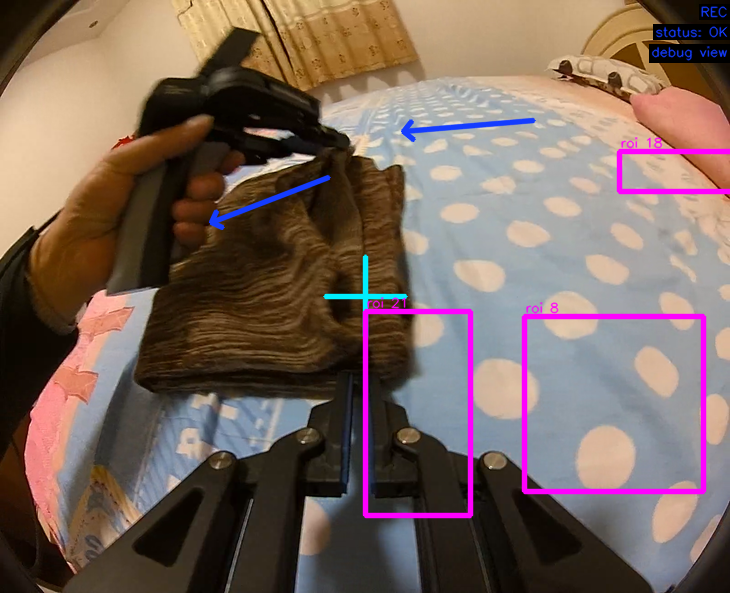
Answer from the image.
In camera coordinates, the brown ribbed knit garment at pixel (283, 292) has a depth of 6 in.
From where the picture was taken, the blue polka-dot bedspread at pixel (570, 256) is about 5 in away.
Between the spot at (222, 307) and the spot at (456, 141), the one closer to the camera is the spot at (222, 307).
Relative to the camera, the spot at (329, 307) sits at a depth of 5 in.
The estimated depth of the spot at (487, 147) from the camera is 10 in.
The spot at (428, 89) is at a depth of 26 in.
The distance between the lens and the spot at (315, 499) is 4 in.
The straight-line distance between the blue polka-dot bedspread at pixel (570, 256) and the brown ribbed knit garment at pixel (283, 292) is 7 in.
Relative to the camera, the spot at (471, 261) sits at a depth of 7 in.
